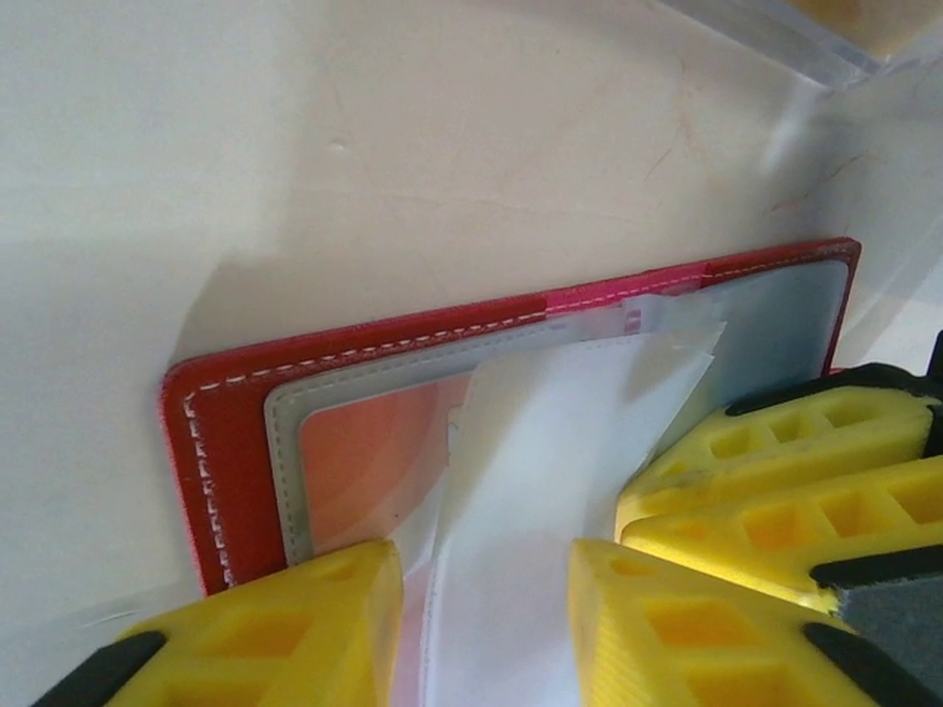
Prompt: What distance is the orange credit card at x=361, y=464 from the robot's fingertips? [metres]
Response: about 0.027 metres

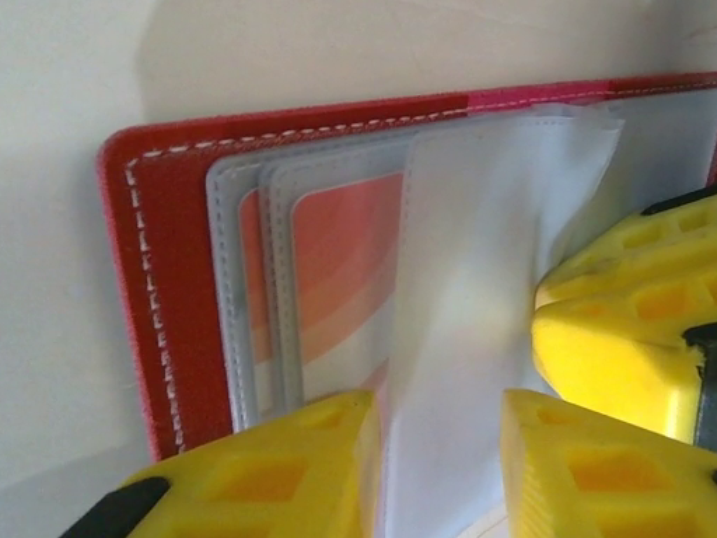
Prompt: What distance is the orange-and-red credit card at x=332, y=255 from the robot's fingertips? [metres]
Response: about 0.034 metres

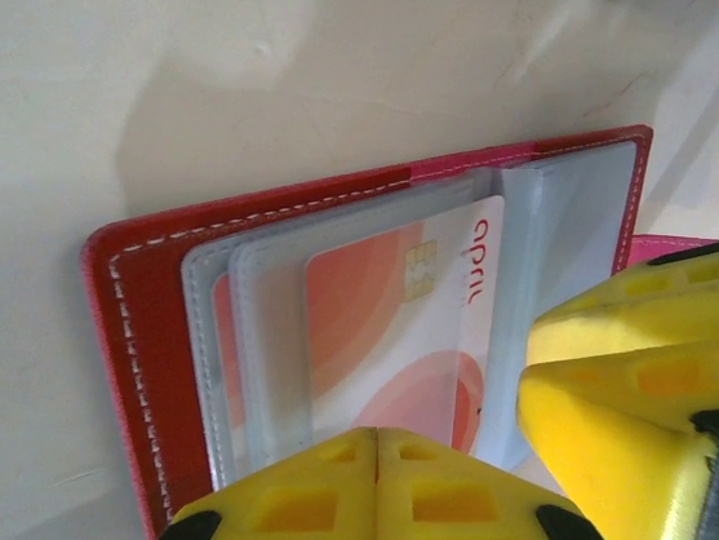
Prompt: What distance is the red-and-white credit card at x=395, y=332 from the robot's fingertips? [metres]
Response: about 0.023 metres

